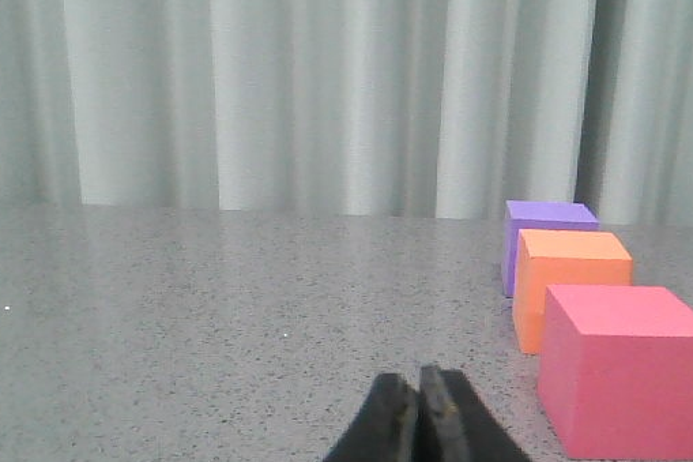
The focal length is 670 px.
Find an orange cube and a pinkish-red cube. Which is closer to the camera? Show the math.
Orange cube: at (553, 256), depth ≈ 37.8 cm
Pinkish-red cube: at (628, 363), depth ≈ 28.3 cm
Compare the depths: 28.3 < 37.8
Answer: pinkish-red cube
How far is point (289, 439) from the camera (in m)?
0.302
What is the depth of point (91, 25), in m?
0.658
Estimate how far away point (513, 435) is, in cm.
31.4
